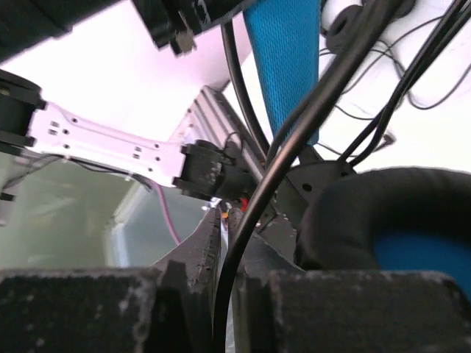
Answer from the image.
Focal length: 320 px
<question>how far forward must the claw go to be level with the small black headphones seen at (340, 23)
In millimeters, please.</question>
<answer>371</answer>
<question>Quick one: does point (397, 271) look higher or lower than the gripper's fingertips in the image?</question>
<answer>lower</answer>
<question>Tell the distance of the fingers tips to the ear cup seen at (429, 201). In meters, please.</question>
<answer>0.083</answer>
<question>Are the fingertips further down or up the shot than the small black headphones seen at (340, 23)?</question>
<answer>down</answer>
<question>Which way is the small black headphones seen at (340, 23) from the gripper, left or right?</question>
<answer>right</answer>
